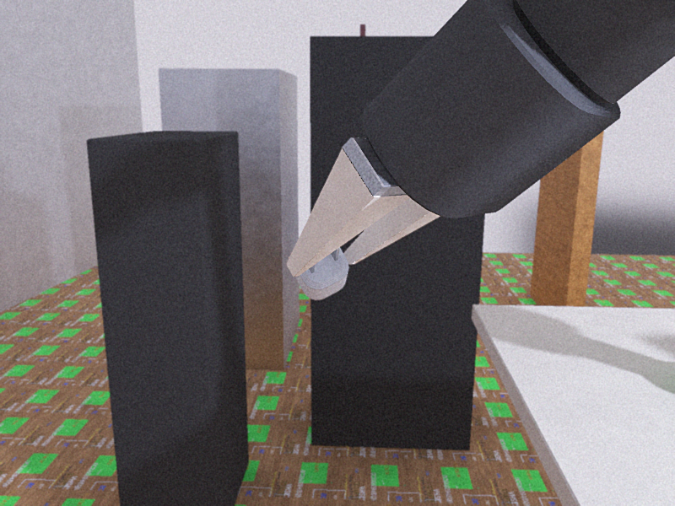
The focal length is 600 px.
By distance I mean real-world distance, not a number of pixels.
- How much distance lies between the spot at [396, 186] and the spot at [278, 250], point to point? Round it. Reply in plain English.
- approx 2.4 m
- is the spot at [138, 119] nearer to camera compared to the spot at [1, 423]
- no
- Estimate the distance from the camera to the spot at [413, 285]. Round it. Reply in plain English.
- The camera is 2.0 m from the spot at [413, 285].
